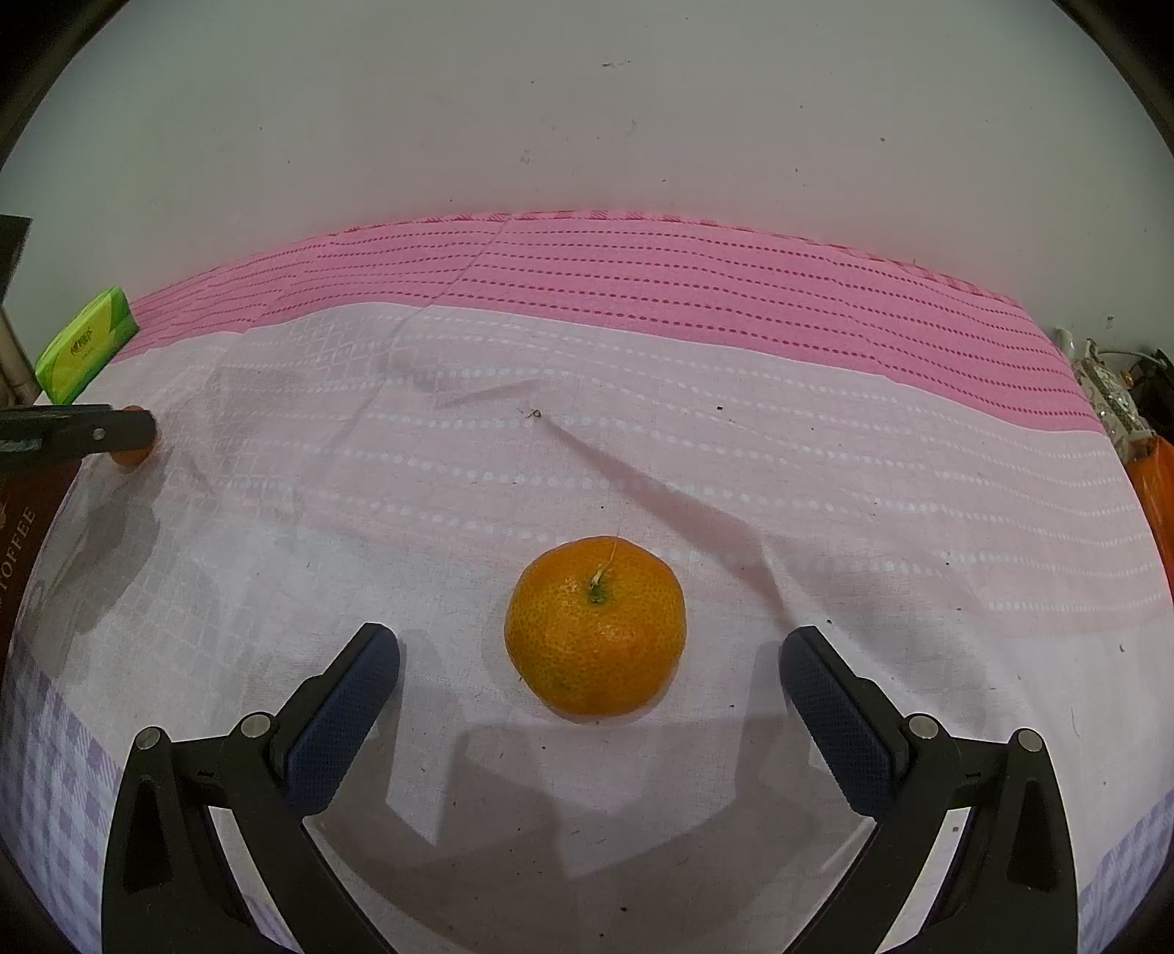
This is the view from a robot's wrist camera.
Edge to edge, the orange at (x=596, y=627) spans 4.1 centimeters.
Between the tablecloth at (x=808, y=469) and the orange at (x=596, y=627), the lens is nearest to the orange.
